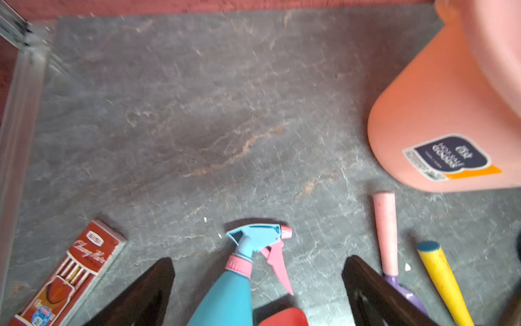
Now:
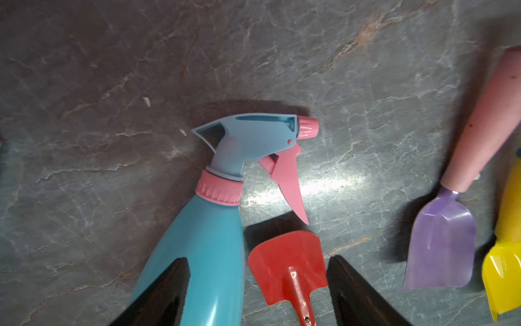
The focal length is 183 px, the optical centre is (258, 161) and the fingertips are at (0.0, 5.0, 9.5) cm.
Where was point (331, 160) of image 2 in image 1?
[305, 254]
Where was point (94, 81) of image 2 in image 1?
[183, 210]
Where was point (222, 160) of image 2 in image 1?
[241, 248]
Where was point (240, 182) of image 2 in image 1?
[251, 263]
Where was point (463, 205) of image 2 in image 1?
[408, 290]
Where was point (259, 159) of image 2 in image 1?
[261, 249]
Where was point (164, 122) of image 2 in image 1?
[211, 230]
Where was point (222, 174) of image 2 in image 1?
[241, 256]
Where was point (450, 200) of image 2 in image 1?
[396, 285]
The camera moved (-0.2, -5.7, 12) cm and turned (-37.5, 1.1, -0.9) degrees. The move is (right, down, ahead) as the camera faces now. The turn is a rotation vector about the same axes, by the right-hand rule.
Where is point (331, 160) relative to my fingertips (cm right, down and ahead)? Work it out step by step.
Same point in image 1: (305, 254)
Lens distortion: small
With the camera's turn undone = (305, 254) rotated by (37.5, -1.1, 0.9) degrees = (297, 127)
Parallax in x = 297 - 331 = -34 px
Pixels from centre = 297 - 258 = 39 px
Depth = (focal length · move right - pixels from centre · move ahead) / parallax = (183 · (-0.2) - 39 · 12) / (-34) = (-36.6 - 468) / (-34) = -504.6 / (-34) = 14.8 cm
Right of the camera = (x - centre x) · depth / focal length = (331 - 258) · 14.8 / 183 = 5.9 cm
Down from the camera = (y - centre y) · depth / focal length = (160 - 161) · 14.8 / 183 = -0.1 cm
Offset = (right, down, depth) - fingertips = (5.9, -0.1, 14.8) - (0.0, 5.0, 9.5) = (5.9, -5.1, 5.3) cm
Between the fingers? no
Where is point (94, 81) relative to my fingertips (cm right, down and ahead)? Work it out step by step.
Same point in image 1: (183, 210)
Lens distortion: small
With the camera's turn undone = (183, 210) rotated by (37.5, -1.1, 0.9) degrees = (175, 84)
Parallax in x = 175 - 94 = 81 px
Pixels from centre = 175 - 258 = -83 px
Depth = (focal length · move right - pixels from centre · move ahead) / parallax = (183 · (-0.2) - (-83) · 12) / 81 = (-36.6 - (-996)) / 81 = 959.4 / 81 = 11.8 cm
Right of the camera ≈ -10.6 cm
Down from the camera ≈ -4.8 cm
Offset = (right, down, depth) - fingertips = (-10.6, -4.8, 11.8) - (0.0, 5.0, 9.5) = (-10.6, -9.8, 2.3) cm
Between the fingers? no
